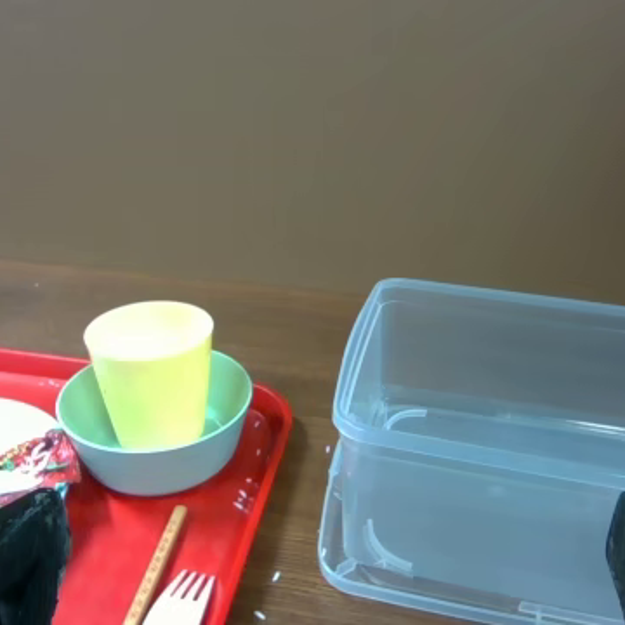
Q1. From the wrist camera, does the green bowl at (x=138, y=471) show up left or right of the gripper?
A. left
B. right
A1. A

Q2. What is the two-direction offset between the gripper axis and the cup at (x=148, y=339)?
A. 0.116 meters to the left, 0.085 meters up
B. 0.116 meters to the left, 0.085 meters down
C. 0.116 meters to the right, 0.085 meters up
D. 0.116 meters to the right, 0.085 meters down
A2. B

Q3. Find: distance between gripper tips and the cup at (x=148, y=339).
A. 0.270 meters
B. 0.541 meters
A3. A

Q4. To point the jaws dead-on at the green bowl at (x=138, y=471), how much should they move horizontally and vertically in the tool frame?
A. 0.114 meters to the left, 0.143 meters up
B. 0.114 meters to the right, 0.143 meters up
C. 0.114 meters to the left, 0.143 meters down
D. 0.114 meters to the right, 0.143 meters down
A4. C

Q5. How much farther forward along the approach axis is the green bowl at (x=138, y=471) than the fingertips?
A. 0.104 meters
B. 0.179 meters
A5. B

